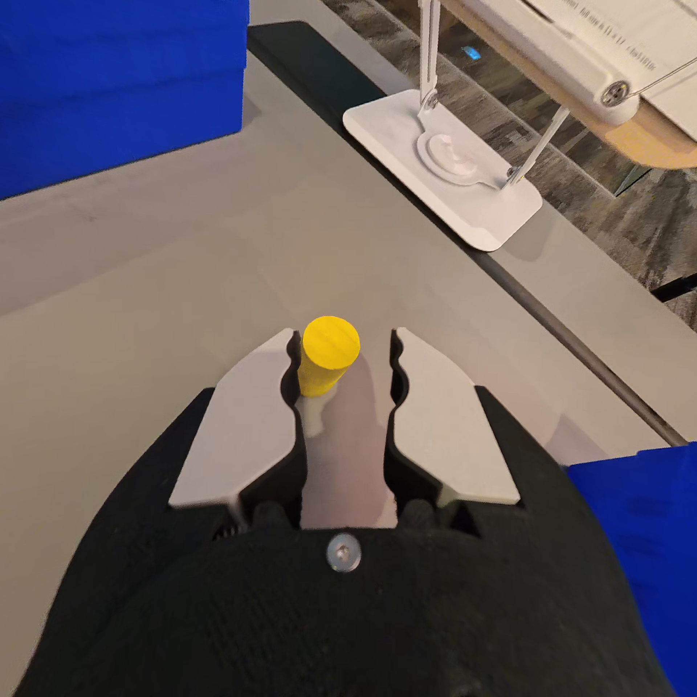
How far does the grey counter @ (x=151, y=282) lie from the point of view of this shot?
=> Around 19.8 cm.
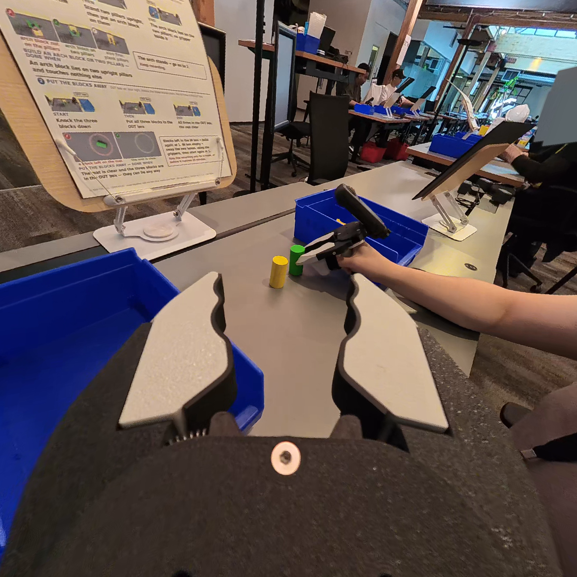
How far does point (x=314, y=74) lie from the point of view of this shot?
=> Around 219.6 cm.
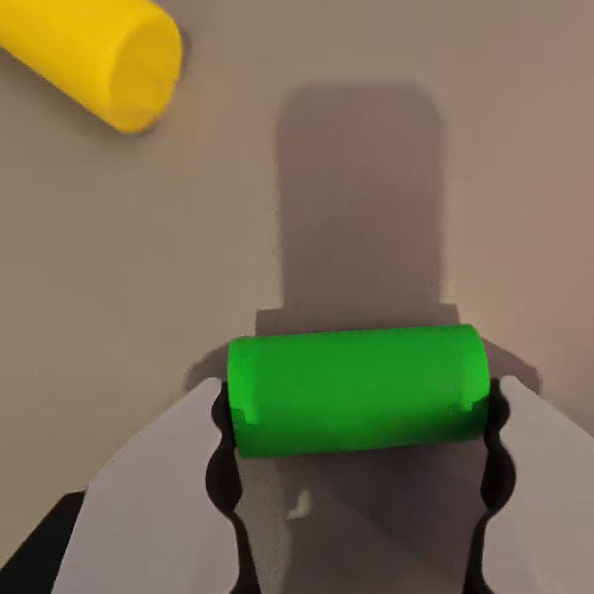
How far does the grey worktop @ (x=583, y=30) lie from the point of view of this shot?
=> Around 15.0 cm.
